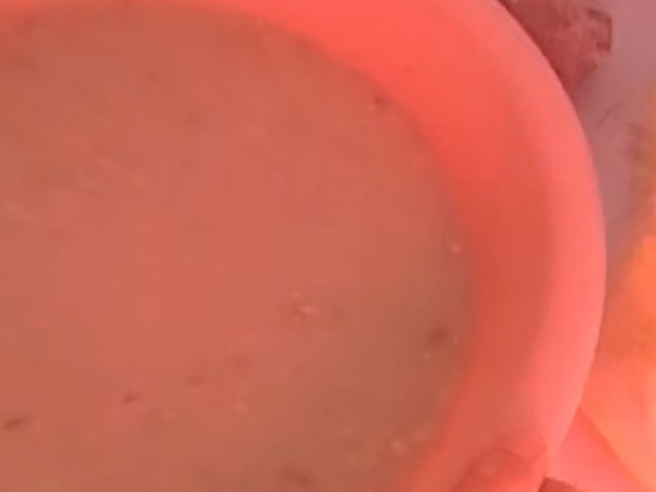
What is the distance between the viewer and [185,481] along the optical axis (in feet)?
1.235

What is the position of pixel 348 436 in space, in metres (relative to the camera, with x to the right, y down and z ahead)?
(0.009, 0.075, 0.390)

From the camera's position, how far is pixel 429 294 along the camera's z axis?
0.422 metres

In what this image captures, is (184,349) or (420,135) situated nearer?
(184,349)

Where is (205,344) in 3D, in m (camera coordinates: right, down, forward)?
(-0.049, 0.040, 0.408)

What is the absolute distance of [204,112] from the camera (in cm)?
46.9

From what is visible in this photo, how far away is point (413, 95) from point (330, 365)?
14.3cm

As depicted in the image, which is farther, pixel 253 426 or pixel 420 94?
pixel 420 94

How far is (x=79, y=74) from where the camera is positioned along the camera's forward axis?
47.1 cm

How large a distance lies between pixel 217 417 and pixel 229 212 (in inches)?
3.87

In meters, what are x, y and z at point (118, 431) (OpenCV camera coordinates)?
(-0.080, 0.071, 0.386)

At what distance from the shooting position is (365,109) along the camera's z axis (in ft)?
1.574

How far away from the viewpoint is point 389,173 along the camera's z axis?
465 mm

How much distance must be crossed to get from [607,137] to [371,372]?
0.842 ft

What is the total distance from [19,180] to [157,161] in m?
0.059

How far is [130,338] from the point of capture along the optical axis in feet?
1.338

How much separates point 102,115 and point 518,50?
19.6cm

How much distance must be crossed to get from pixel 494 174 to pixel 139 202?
6.30 inches

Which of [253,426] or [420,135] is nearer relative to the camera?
[253,426]

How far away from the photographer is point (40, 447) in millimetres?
380

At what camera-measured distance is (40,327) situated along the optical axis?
16.01 inches
